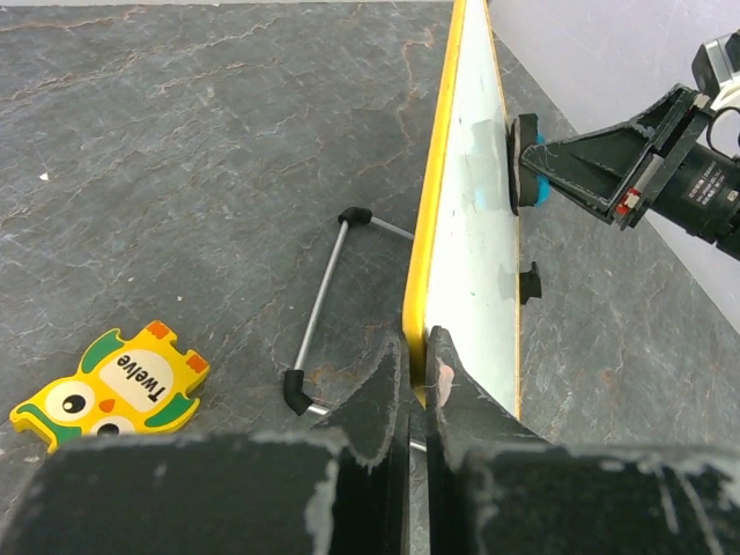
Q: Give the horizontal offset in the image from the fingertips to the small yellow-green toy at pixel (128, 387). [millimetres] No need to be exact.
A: 134 millimetres to the left to line up with the small yellow-green toy at pixel (128, 387).
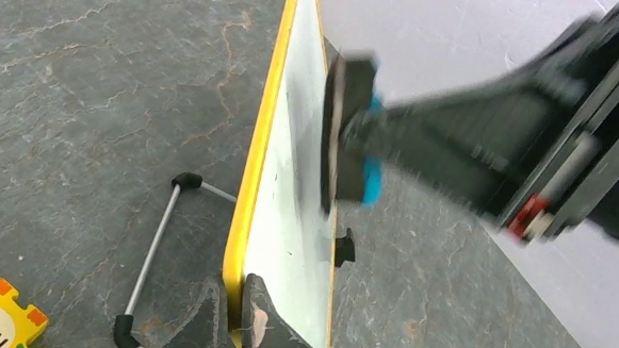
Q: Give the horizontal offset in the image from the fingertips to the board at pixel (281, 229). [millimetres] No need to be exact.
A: 18 millimetres to the right to line up with the board at pixel (281, 229).
